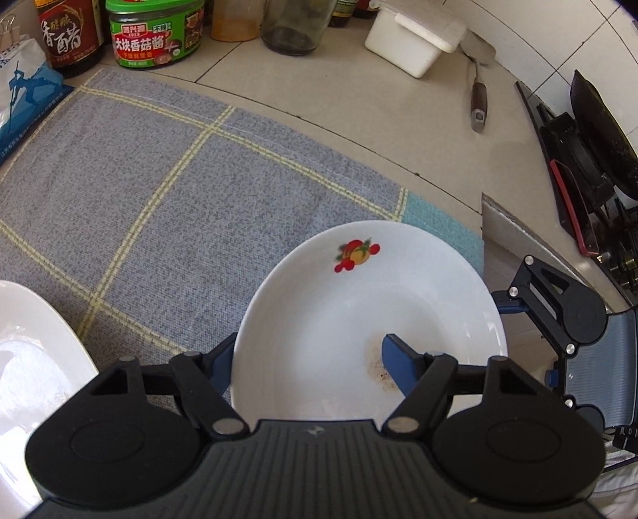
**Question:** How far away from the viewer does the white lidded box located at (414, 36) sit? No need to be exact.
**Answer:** Approximately 255 mm

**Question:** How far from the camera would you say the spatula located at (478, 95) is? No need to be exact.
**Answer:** Approximately 324 mm

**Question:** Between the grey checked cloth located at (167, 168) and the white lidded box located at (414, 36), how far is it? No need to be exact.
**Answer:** Approximately 305 mm

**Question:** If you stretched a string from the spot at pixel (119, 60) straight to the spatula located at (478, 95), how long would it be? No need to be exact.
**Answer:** Approximately 447 mm

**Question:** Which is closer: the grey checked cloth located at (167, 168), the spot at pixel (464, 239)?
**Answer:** The grey checked cloth located at (167, 168)

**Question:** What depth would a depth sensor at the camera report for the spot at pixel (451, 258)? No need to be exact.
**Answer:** Approximately 176 mm

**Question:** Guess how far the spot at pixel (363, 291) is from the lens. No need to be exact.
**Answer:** Approximately 176 mm

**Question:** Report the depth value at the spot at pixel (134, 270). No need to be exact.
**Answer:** Approximately 156 mm

